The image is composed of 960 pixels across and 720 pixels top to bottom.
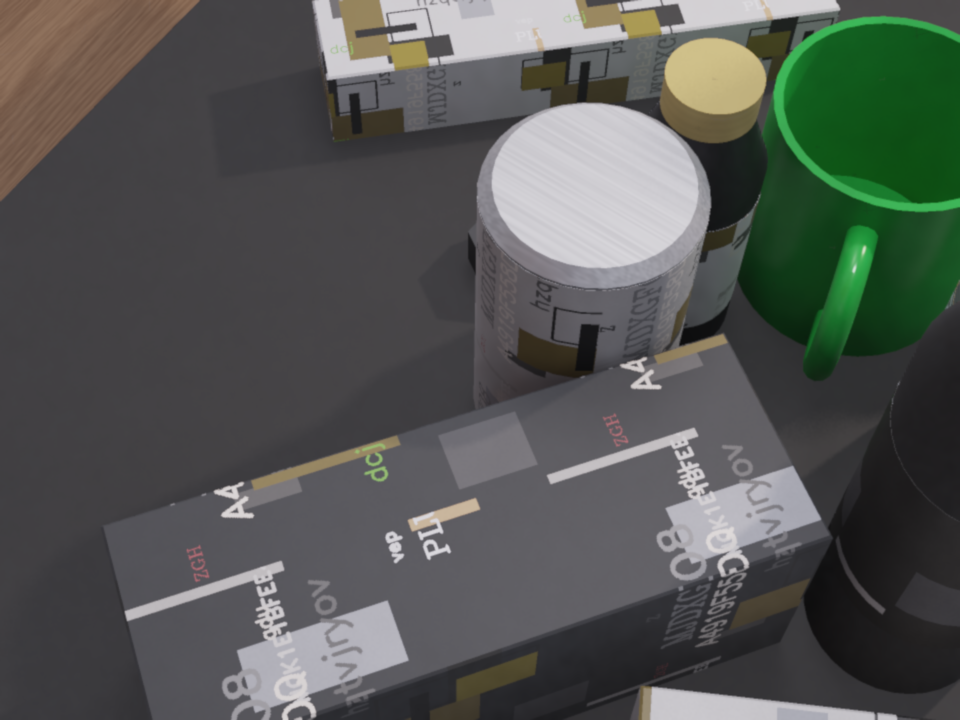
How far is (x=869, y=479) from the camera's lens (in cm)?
40.7

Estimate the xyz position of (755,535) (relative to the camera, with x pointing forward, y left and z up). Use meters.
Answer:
(0.409, -0.075, -0.048)

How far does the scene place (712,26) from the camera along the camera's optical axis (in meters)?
0.568

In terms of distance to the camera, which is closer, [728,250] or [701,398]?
[701,398]

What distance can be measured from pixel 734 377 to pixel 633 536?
0.197 feet

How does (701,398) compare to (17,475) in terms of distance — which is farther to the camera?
(17,475)

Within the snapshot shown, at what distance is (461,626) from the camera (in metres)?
0.394

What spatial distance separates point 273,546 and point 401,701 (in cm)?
5.4

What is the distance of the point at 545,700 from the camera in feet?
1.444

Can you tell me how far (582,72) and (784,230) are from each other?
4.67 inches

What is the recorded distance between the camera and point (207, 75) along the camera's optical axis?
23.63 inches

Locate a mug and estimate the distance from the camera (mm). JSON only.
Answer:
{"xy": [874, 144], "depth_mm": 554}

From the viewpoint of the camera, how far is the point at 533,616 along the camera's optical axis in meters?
0.396

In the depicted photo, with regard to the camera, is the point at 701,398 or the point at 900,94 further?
the point at 900,94

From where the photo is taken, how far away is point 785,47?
1.922 feet

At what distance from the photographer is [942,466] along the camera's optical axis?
0.364m

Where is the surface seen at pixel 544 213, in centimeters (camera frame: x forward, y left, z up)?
(41.4, -1.8, 4.1)

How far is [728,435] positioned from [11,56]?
1269 mm
